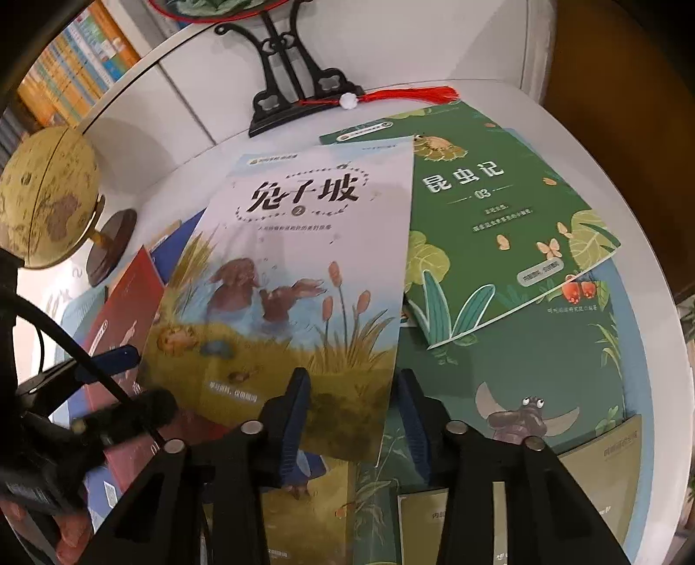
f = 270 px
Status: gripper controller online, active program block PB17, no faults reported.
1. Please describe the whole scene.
Several illustrated books with Chinese titles are spread over one another on a white surface, with black gripper fingers reaching in from the bottom. A small yellowish globe stands on the left, and a black ornamental stand with a red tassel is at the back. More book spines can be seen in the top left corner.
2. What's the z-distance of the rabbit book located at x=299, y=261 from the camera?
15.2 cm
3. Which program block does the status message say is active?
The active program block is PB17.
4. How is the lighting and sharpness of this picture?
Well lit, slightly soft
5. What's the distance to pixel x=234, y=176 from the camera position?
20.8 cm
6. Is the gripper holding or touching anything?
The gripper's black fingers are at the lower edge of the book with the pale sky and grass on its cover, but it isn't clear whether they are gripping it.
